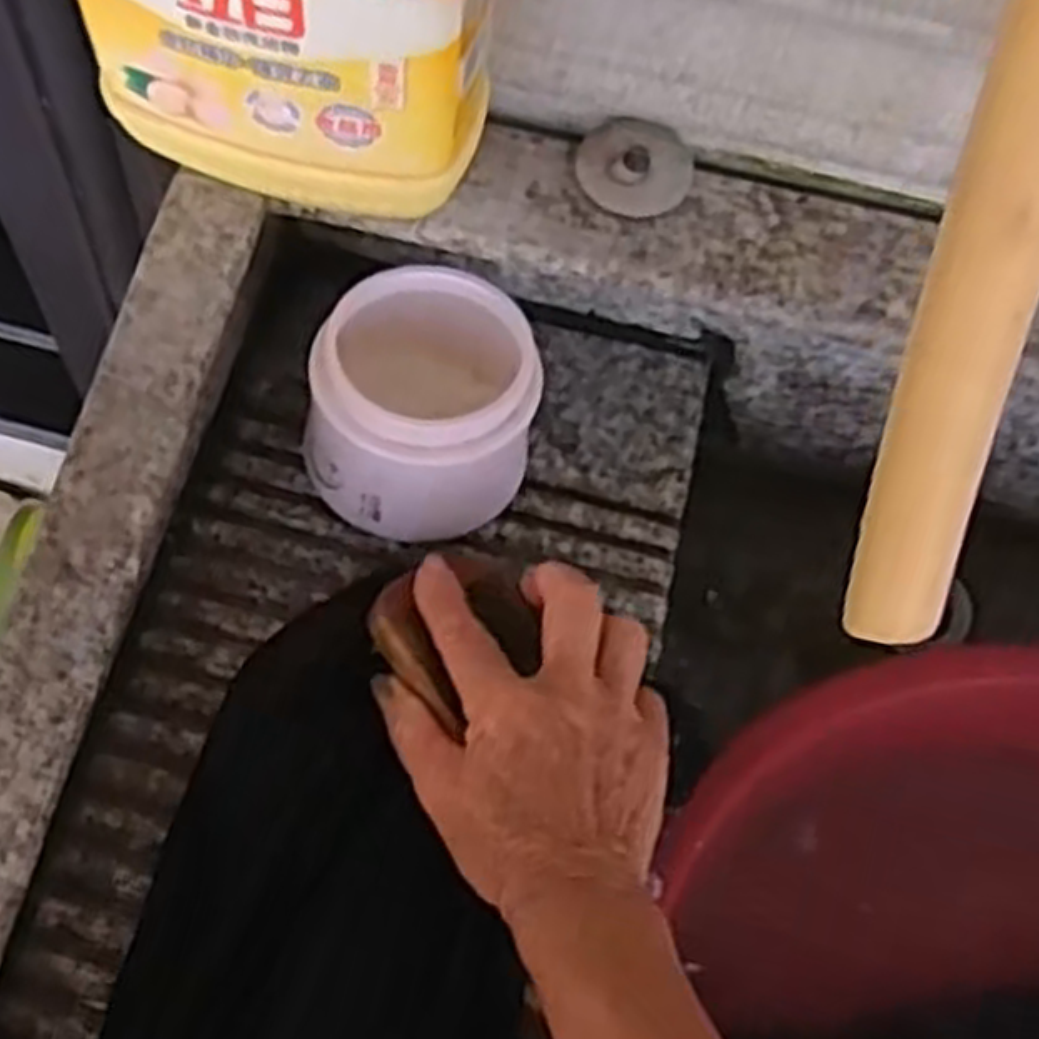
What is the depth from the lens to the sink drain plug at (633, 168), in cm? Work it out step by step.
Edges: (572, 167), (694, 167)
Physical size across the line of sight ≈ 5.0 cm
Size in pixels = 694 - 572 = 122 px
Focal length ≈ 1230 px
Distance from the camera = focal length * physical size / size in pixels = 1230 * 5.0 / 122 = 50.4 cm
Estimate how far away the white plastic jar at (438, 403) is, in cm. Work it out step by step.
Edges: (422, 266), (422, 543)
Physical size across the line of sight ≈ 11.9 cm
Size in pixels = 543 - 266 = 277 px
Distance from the camera = focal length * physical size / size in pixels = 1230 * 11.9 / 277 = 52.8 cm
